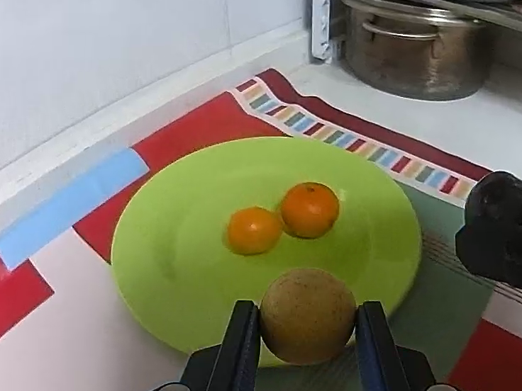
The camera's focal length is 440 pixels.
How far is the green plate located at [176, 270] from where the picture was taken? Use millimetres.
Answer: The depth of the green plate located at [176, 270] is 289 millimetres.
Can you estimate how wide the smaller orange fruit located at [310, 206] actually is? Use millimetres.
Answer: A gripper closing on the smaller orange fruit located at [310, 206] needs an opening of about 42 millimetres.
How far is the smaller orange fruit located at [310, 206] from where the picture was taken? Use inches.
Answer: The estimated depth of the smaller orange fruit located at [310, 206] from the camera is 11.9 inches.
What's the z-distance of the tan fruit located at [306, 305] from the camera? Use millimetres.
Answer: From where the picture was taken, the tan fruit located at [306, 305] is about 110 millimetres away.
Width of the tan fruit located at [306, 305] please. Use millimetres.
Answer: From the image, the width of the tan fruit located at [306, 305] is estimated at 25 millimetres.
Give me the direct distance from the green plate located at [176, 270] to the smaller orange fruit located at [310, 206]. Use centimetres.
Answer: The green plate located at [176, 270] and the smaller orange fruit located at [310, 206] are 10.3 centimetres apart.
